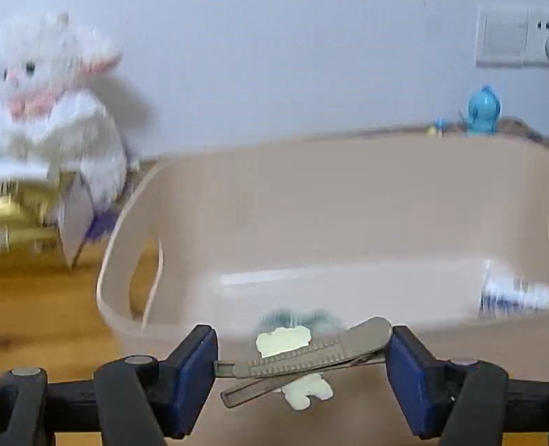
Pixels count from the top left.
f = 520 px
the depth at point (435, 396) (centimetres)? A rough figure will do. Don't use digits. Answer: ten centimetres
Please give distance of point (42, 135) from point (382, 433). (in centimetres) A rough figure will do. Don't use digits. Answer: forty-three centimetres
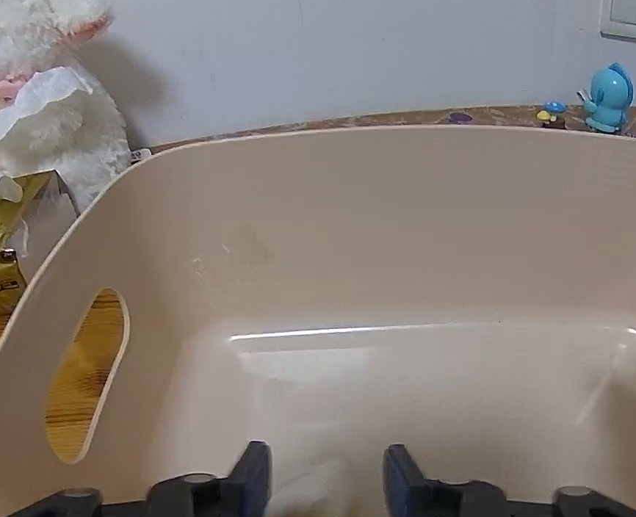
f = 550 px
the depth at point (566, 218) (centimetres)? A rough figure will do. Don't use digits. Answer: twenty-six centimetres
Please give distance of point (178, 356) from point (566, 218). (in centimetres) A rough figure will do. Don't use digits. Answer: twenty-one centimetres
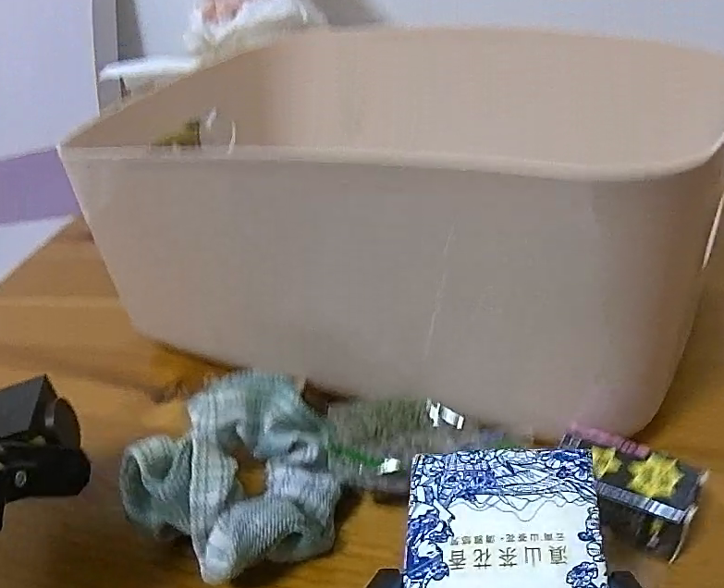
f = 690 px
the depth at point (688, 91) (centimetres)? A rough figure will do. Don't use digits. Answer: thirty-two centimetres
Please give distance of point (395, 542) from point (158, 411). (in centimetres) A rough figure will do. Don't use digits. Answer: fifteen centimetres
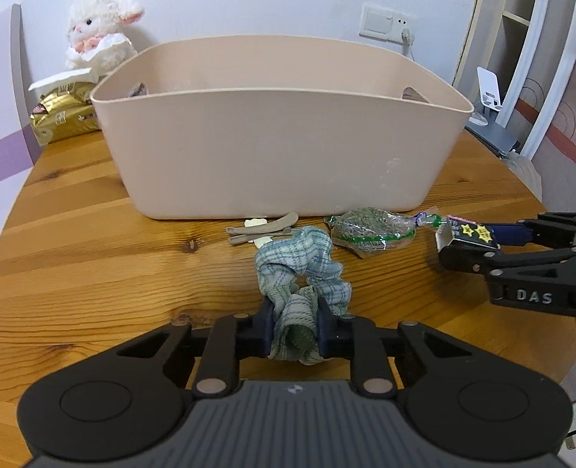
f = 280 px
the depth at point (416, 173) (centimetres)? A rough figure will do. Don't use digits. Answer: twenty-one centimetres
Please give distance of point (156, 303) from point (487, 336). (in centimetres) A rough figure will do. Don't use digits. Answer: twenty-six centimetres
